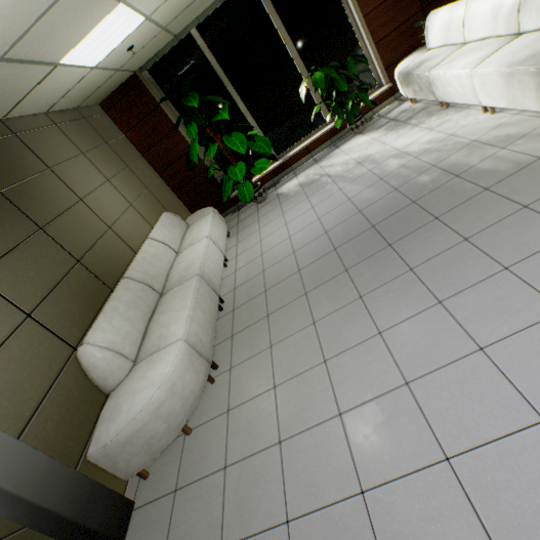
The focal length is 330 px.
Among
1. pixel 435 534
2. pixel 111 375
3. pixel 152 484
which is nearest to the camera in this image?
pixel 435 534

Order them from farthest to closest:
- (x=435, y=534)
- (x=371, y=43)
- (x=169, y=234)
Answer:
(x=371, y=43)
(x=169, y=234)
(x=435, y=534)

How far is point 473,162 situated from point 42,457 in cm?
475

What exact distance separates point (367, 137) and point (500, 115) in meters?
2.42

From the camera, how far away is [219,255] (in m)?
5.23

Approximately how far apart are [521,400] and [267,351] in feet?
6.60

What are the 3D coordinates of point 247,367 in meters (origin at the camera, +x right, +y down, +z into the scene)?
(-0.22, 0.96, 3.24)

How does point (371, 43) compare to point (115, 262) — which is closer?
point (115, 262)

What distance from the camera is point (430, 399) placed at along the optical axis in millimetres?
2008

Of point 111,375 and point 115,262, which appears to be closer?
point 111,375

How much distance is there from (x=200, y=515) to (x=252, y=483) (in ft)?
1.52

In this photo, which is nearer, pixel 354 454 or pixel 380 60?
pixel 354 454

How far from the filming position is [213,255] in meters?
5.00

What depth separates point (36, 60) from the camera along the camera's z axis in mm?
3228

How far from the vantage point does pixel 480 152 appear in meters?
3.63

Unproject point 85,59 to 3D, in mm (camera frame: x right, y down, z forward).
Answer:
(-2291, -2607, 4055)

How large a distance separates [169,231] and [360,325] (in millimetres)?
4019

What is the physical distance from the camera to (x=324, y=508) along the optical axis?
190 centimetres

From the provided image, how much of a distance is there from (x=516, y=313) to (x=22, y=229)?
432 cm

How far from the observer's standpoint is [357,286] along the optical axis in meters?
3.17

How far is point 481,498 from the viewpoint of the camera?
155cm

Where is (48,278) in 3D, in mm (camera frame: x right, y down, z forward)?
(-2218, 83, 3274)

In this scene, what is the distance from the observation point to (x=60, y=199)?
4048mm
